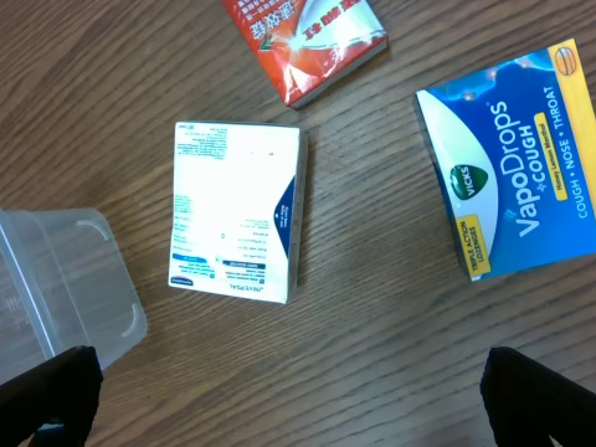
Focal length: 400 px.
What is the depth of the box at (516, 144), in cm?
21.7
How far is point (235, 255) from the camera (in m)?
0.253
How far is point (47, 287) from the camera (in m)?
0.232
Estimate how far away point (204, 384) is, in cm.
31.3
